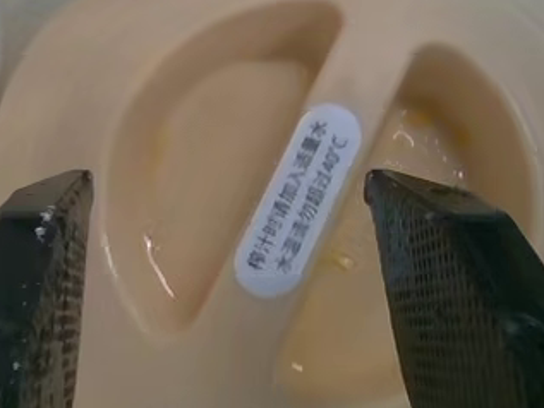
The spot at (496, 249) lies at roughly 3 inches from the camera.
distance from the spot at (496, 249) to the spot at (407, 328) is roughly 1 inch
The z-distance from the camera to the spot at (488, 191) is 5 inches.
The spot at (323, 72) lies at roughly 5 inches from the camera.
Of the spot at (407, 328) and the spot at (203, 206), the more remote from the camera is the spot at (203, 206).
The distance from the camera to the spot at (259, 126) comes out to 6 inches.
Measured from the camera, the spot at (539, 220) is 5 inches away.
